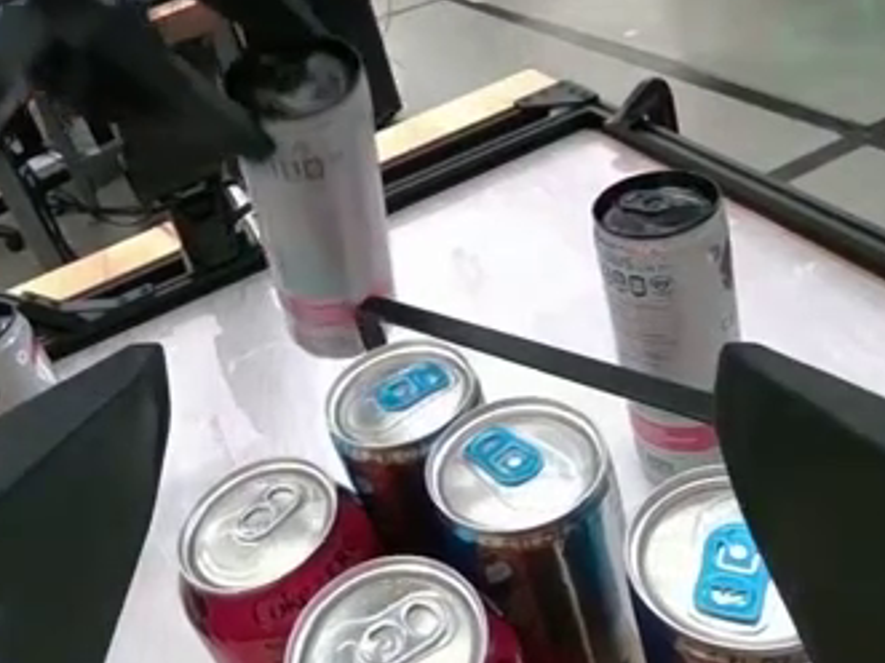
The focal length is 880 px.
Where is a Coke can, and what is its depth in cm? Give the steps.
Pixel: (279, 530)
Edge pixels: (216, 658), (318, 470)
Size in the image = sqrt((318 - 216)**2 + (658 - 470)**2) = 214 px
Real size ~ 6.3 cm
Distance from the camera = focal length * real size / size in the image = 880 * 6.3 / 214 = 25.9 cm
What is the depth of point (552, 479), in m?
0.238
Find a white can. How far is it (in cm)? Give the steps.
Pixel: (316, 185)
Edge pixels: (254, 212), (381, 191)
Size in the image = sqrt((381 - 254)**2 + (212 - 191)**2) = 129 px
Real size ~ 5.0 cm
Distance from the camera = focal length * real size / size in the image = 880 * 5.0 / 129 = 34.1 cm
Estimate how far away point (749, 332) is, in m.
0.520
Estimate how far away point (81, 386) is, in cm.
9.1
